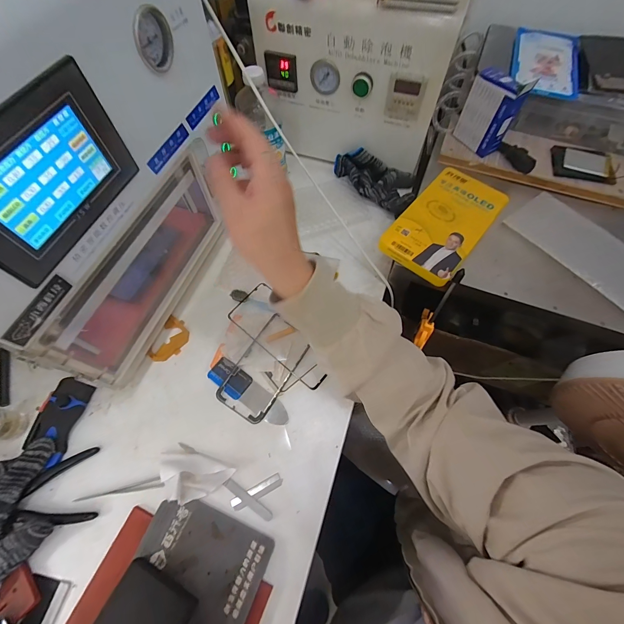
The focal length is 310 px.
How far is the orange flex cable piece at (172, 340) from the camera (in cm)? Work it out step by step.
Edge pixels: (181, 320), (157, 362)
Real size ~ 6.7 cm
Size in pixels = sqrt((181 - 157)**2 + (362 - 320)**2) = 48 px
Depth = focal length * real size / size in pixels = 310 * 6.7 / 48 = 43.3 cm
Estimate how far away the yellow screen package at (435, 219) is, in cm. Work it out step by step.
Edge pixels: (476, 179), (407, 268)
Real size ~ 16.1 cm
Size in pixels = sqrt((476 - 407)**2 + (268 - 179)**2) = 113 px
Depth = focal length * real size / size in pixels = 310 * 16.1 / 113 = 44.2 cm
